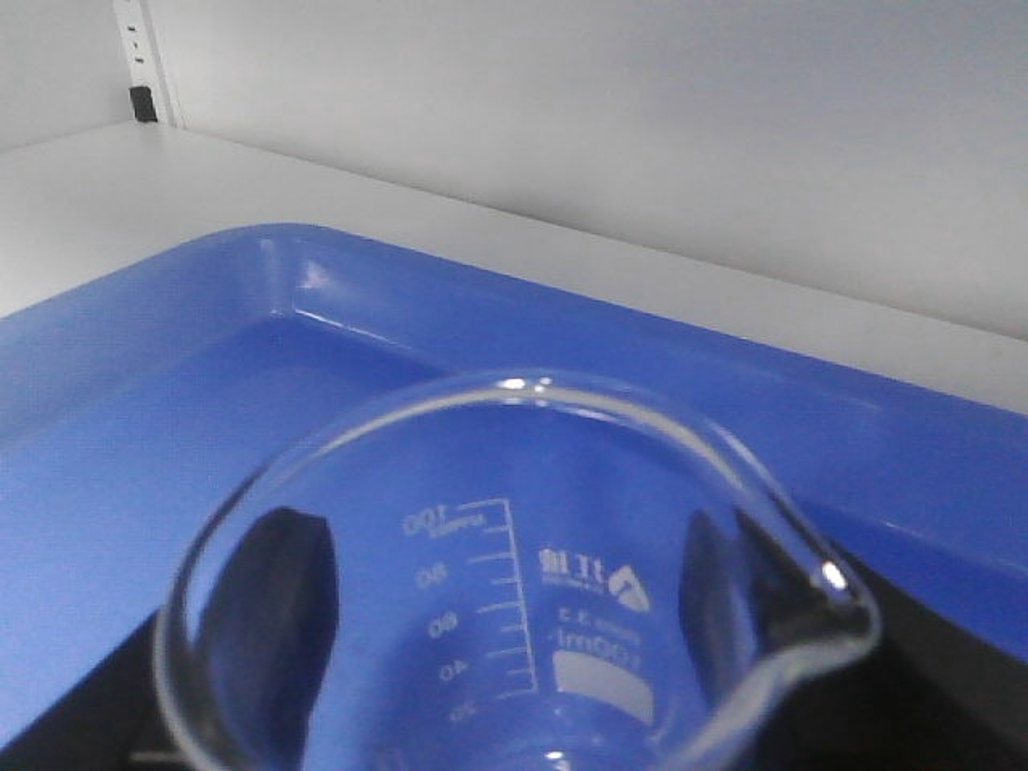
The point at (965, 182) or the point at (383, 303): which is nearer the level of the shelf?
The point at (383, 303)
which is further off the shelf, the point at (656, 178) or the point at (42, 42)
The point at (42, 42)
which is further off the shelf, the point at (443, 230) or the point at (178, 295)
The point at (178, 295)
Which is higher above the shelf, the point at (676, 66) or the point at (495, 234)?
The point at (676, 66)
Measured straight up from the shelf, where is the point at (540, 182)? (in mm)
18 mm
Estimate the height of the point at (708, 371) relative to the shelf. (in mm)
26 mm
